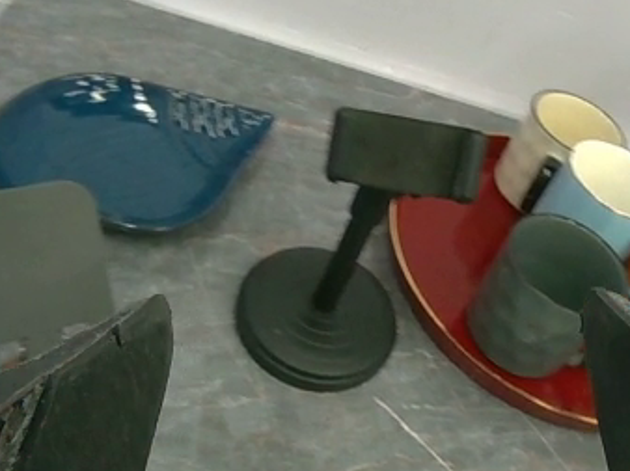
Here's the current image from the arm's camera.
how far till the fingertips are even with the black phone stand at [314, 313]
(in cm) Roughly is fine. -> To be level with the black phone stand at [314, 313], the gripper must still advance 18 centimetres.
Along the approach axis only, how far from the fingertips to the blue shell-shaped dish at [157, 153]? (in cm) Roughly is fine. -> The axial distance from the jaws to the blue shell-shaped dish at [157, 153] is 31 centimetres.
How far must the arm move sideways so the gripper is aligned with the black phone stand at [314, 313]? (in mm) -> With respect to the gripper tips, the lateral displacement of the black phone stand at [314, 313] is 45 millimetres left.
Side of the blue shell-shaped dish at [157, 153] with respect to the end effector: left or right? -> The lateral correction needed for the blue shell-shaped dish at [157, 153] is to the left.
